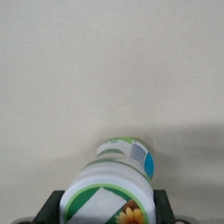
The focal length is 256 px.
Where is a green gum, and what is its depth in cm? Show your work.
Pixel: (109, 211)
Edges: (59, 202), (154, 202)
Apparent size = 154 − 59 = 95 px
Physical size ≈ 5.0 cm
Depth = focal length × physical size ÷ apparent size = 256 × 5.0 ÷ 95 = 13.5 cm
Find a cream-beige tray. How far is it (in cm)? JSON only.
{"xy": [109, 52], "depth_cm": 21.7}
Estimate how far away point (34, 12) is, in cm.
21.9
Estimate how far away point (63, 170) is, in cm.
23.4
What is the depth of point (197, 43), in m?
0.21
